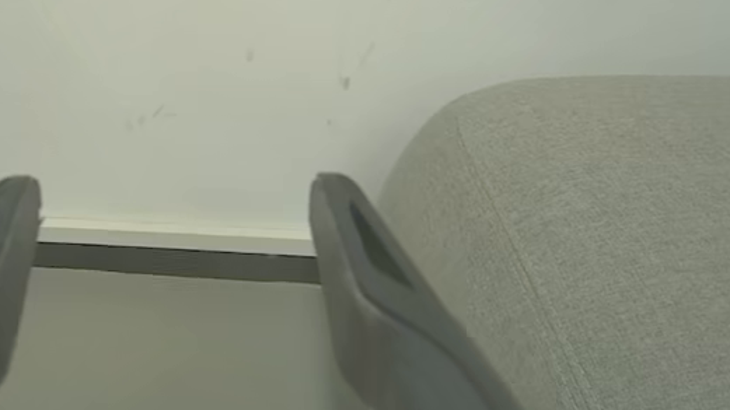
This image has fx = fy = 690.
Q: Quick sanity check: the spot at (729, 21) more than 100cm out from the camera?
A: no
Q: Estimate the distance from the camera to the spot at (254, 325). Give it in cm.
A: around 70cm
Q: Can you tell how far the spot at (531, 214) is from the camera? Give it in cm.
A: around 38cm
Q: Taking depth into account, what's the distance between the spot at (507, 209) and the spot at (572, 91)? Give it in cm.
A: around 12cm
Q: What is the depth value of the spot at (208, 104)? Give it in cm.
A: around 62cm
